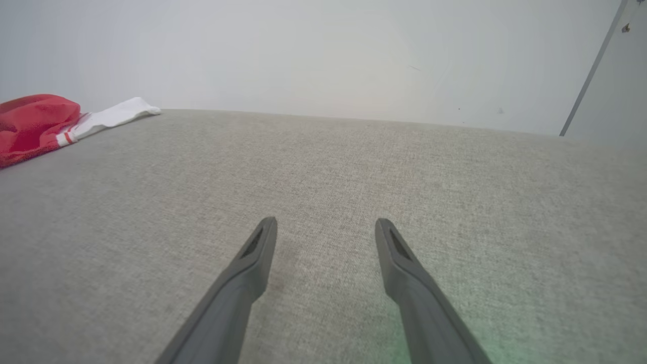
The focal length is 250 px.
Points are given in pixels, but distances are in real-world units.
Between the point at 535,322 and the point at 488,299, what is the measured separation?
17 millimetres

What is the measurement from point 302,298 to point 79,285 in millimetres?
116

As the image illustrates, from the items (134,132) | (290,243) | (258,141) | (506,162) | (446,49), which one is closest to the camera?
(290,243)

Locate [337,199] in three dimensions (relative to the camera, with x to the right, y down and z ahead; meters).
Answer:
(0.009, -0.001, 0.155)

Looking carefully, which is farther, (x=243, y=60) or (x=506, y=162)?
(x=243, y=60)

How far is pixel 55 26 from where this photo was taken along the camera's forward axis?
2.093ft

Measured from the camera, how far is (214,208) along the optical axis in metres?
0.158

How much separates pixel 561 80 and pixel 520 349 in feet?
1.537

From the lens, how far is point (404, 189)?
0.157 meters

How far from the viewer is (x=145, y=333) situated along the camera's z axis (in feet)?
0.330

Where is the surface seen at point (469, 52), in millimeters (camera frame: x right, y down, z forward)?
(230, -234, 386)

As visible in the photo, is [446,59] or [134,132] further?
[446,59]

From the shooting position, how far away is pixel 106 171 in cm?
21.1

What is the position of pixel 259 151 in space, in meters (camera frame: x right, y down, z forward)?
(-0.056, -0.043, 0.216)

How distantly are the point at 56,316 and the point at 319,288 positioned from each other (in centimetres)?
12.4

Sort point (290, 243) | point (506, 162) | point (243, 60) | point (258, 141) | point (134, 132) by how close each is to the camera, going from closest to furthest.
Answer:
point (290, 243) < point (506, 162) < point (258, 141) < point (134, 132) < point (243, 60)

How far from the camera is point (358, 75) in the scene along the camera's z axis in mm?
465

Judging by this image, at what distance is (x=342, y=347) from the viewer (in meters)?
0.091

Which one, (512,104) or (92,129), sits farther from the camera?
(512,104)

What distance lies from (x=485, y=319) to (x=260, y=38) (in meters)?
0.566

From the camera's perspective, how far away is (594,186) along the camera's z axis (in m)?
0.150

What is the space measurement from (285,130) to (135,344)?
8.34 inches

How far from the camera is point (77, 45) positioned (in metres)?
0.653
